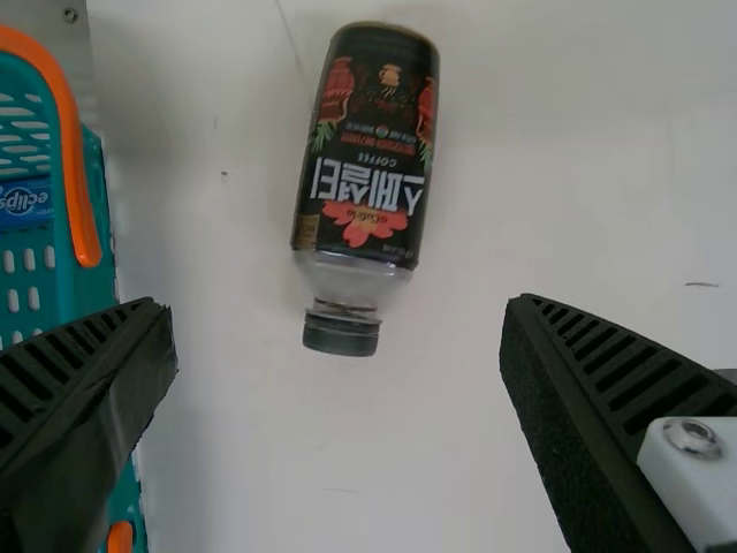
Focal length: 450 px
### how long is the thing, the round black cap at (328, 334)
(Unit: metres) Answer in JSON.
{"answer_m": 0.037}

